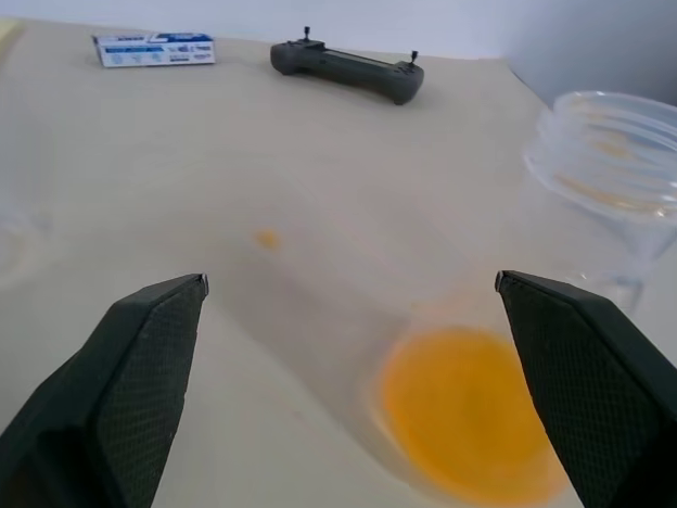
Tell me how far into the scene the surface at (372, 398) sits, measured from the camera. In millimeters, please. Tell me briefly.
I'd say 247 mm.
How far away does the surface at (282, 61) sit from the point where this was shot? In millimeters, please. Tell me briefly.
Maybe 593 mm.
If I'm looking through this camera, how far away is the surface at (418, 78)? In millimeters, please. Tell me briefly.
572 mm.
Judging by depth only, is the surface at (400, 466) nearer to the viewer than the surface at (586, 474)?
No.
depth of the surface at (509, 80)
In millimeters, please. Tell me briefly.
It's roughly 737 mm from the lens.
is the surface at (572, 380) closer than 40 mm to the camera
No.
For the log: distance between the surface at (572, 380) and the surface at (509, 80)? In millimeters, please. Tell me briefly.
Roughly 781 mm in a straight line.
